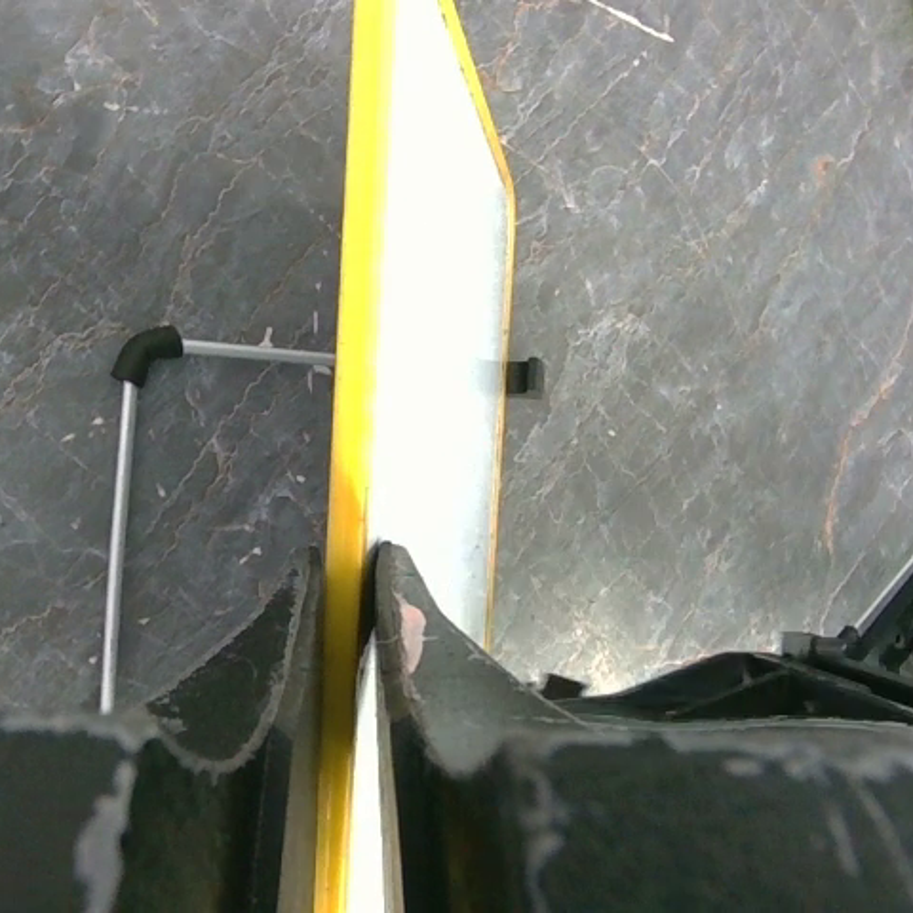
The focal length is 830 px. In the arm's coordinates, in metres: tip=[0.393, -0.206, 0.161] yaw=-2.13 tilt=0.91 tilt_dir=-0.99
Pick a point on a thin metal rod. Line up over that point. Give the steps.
Thin metal rod: pixel (130, 390)
Where the gripper would land: (139, 483)
Gap right in the picture ~ -0.002 m
Gap up in the picture ~ 0.032 m
Picture right, in the arm's axes = (cos(yaw), sin(yaw)) = (cos(-2.13), sin(-2.13)) = (-0.531, -0.848)
Picture up, in the arm's axes = (-sin(yaw), cos(yaw)) = (0.848, -0.531)
Move = gap right * picture right + gap up * picture up = -0.002 * (-0.531, -0.848) + 0.032 * (0.848, -0.531) = (0.028, -0.015) m
New position = tip + move = (0.393, -0.206) + (0.028, -0.015) = (0.421, -0.221) m
Distance to move = sqrt(0.028**2 + (-0.015)**2) = 0.032 m
Lined up to begin with (within 0.02 m)? 0.032 >= 0.02, so no
